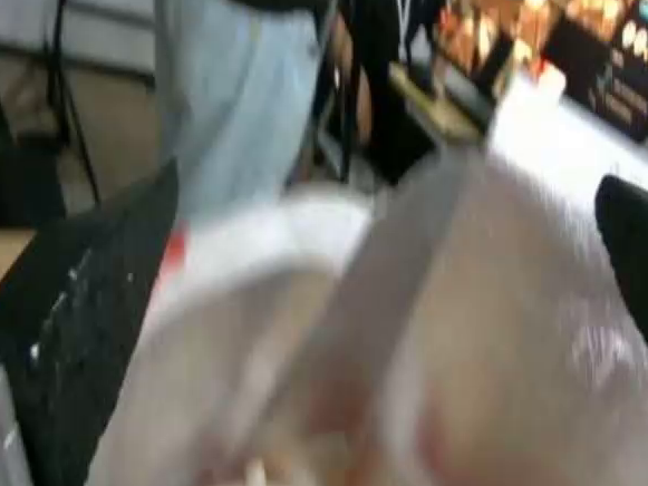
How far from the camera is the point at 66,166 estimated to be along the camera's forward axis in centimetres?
187.4

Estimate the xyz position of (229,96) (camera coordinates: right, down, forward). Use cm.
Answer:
(-16.9, -19.7, 96.3)

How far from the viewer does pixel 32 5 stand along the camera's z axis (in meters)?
2.31

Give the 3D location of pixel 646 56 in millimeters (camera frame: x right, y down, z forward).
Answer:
(662, -288, 1069)

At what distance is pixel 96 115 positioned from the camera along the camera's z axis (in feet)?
7.38

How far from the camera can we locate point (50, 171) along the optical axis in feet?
5.71

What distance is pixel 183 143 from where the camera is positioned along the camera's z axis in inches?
40.09

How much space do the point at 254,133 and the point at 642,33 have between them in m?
0.81

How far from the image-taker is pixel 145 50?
8.126 feet

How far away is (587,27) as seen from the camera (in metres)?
1.18

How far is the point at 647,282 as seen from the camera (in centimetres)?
10.9

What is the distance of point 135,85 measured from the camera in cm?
255.8

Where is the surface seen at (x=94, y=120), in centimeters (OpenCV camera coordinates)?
(-93.8, -37.7, 221.8)
